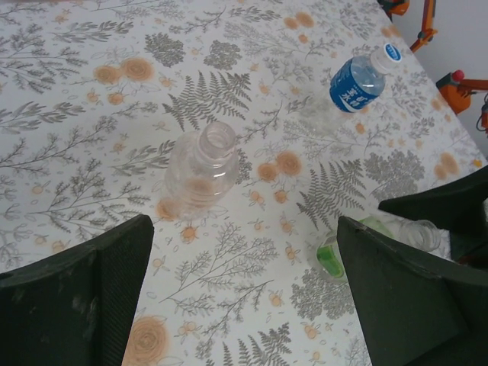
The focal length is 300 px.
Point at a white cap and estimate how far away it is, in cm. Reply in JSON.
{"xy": [385, 59], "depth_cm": 35.8}
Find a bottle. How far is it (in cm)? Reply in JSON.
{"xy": [202, 171], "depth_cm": 24.9}
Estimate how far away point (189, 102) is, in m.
0.423
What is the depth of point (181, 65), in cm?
44.1
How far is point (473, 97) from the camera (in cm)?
67.6
